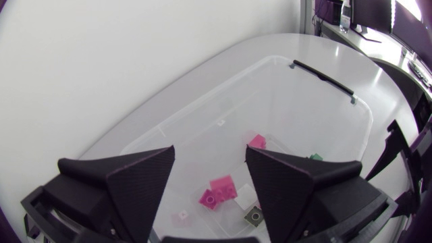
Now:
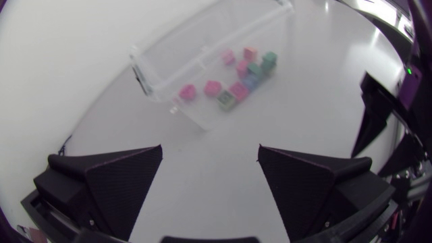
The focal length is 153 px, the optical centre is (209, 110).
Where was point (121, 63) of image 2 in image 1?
[108, 117]
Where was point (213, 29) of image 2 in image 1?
[244, 114]
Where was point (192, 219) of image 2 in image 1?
out of view
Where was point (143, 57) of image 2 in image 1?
hidden
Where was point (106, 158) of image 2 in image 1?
on the gripper
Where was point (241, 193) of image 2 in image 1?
out of view
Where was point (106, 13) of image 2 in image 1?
[91, 49]
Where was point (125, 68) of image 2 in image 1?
[113, 123]
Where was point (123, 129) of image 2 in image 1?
hidden
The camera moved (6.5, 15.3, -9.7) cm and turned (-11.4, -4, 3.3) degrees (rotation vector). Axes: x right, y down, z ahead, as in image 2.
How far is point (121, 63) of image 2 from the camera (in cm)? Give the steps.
Match in image 1: (108, 117)
Lens distortion: too large to triangulate
Depth ≈ 55.4 cm
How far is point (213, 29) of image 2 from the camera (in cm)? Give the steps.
Match in image 1: (244, 114)
Lens distortion: too large to triangulate
Depth ≈ 34.0 cm
